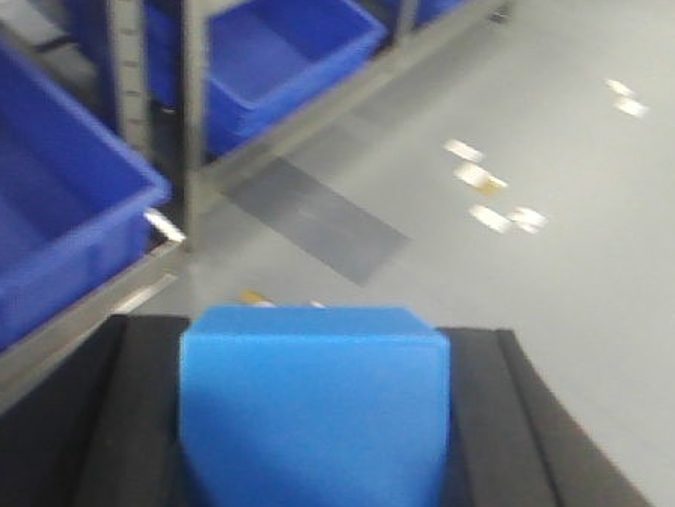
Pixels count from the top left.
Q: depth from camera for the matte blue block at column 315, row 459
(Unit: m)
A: It's 0.098 m away.
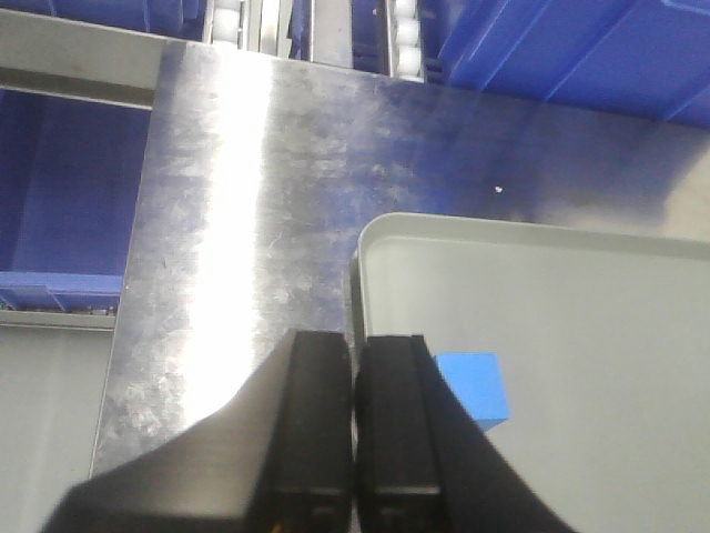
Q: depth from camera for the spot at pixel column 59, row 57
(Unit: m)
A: It's 0.444 m away.
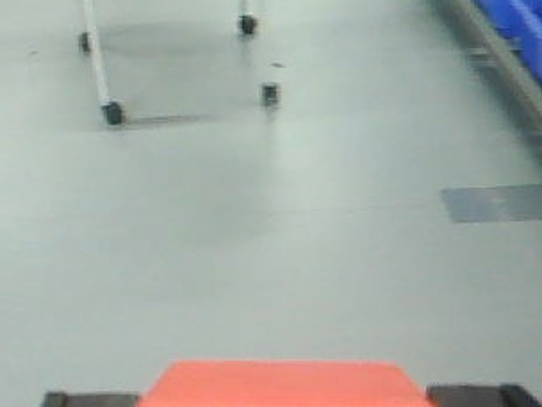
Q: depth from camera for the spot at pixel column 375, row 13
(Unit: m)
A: It's 2.738 m away.
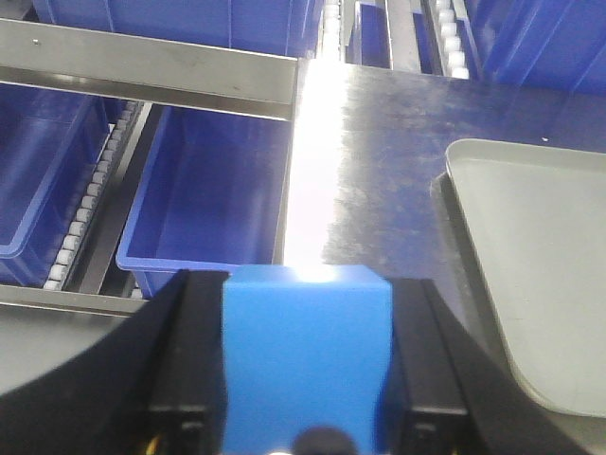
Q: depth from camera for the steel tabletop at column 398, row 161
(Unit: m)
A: It's 0.426 m away.
